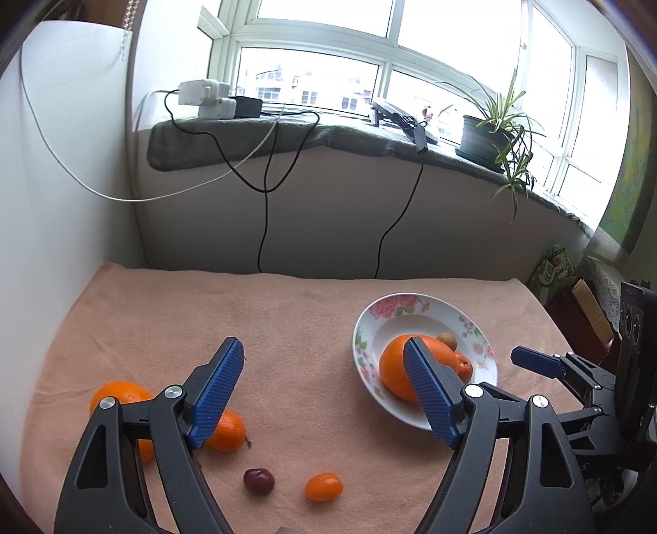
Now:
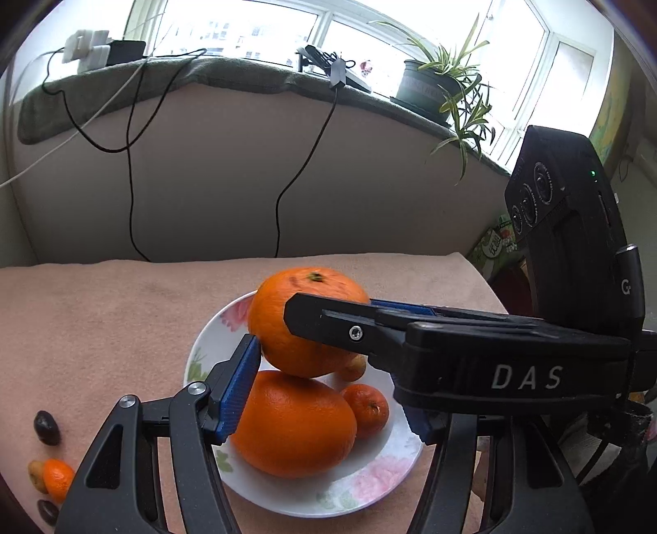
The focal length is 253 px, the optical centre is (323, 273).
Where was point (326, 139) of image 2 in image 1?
[415, 191]
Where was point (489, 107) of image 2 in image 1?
[531, 155]
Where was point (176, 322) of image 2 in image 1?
[329, 316]
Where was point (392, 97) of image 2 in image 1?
[457, 150]
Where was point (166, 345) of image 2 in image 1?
[324, 330]
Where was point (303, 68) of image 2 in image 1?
[379, 121]
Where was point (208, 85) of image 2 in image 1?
[331, 147]
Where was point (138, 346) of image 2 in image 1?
[302, 330]
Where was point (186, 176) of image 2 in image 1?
[312, 216]
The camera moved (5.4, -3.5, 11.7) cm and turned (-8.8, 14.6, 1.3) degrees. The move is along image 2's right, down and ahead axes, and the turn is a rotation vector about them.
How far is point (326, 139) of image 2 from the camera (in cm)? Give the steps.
In image 1: (415, 191)
Lens distortion: too large to triangulate
Depth ≈ 33.2 cm
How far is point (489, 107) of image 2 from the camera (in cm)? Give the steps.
In image 1: (531, 155)
Lens distortion: too large to triangulate
Depth ≈ 26.8 cm
